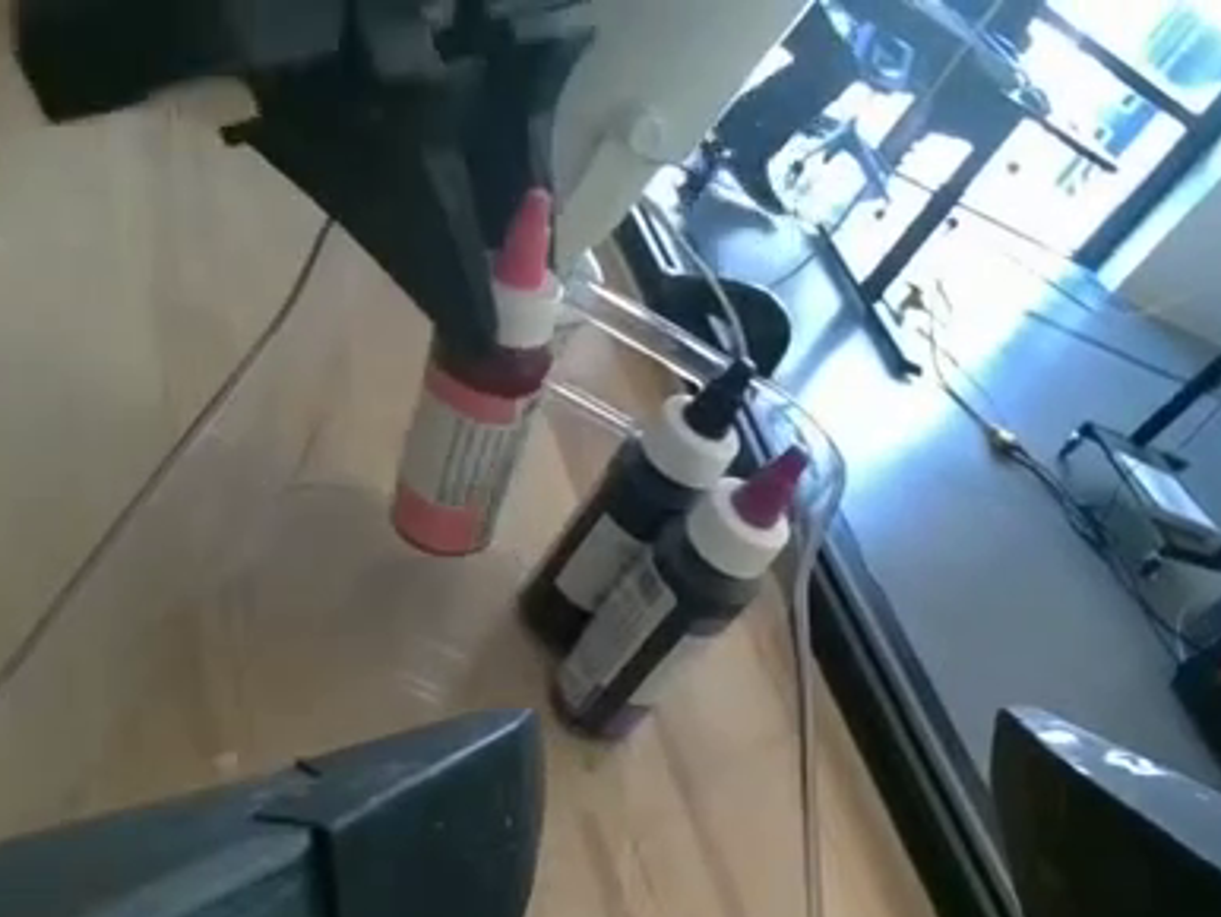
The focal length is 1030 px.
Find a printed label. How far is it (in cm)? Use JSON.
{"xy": [608, 551], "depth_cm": 32.8}
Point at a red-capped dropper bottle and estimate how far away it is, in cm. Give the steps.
Position in the image: (482, 390)
Edge pixels: (432, 354), (541, 388)
Span in pixels = √((541 − 432)² + (388 − 354)²) = 114 px
Real span ≈ 3.2 cm
Depth = focal length × real span / span in pixels = 1030 × 3.2 / 114 = 28.9 cm
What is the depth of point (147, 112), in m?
0.43
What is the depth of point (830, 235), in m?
3.49
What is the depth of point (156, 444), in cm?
32.4
